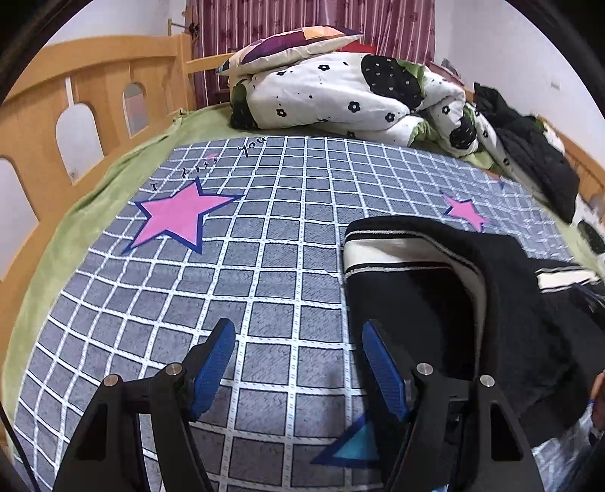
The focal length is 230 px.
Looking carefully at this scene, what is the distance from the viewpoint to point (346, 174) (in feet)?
1.21

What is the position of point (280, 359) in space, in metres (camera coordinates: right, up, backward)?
(-0.014, -0.074, -0.168)

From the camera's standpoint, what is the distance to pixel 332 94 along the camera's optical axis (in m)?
0.40

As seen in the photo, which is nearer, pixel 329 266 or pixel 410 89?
pixel 329 266

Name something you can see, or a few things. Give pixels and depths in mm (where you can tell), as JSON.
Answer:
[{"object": "pillow", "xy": [287, 45]}, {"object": "wooden bed rail", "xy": [76, 114]}, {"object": "black garment", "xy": [529, 151]}, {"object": "grey checked bedspread", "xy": [265, 265], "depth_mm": 233}]

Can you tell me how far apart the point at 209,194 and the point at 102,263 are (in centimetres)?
18.7

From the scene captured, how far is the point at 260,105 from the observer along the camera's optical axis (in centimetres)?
45.5

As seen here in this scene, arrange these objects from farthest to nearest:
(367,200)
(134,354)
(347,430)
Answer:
(367,200) > (134,354) > (347,430)

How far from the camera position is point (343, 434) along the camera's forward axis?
0.420 ft

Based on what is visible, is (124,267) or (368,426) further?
(124,267)

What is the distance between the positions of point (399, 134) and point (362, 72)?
17.3 cm

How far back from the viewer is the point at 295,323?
0.19 m

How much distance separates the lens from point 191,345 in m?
0.17

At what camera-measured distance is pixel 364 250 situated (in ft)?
0.71

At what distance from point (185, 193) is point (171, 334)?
23.7cm

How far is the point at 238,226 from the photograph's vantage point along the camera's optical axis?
0.886 feet

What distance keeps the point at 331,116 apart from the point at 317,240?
35.4cm

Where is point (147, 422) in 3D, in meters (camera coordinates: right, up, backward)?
(-0.116, -0.122, -0.118)
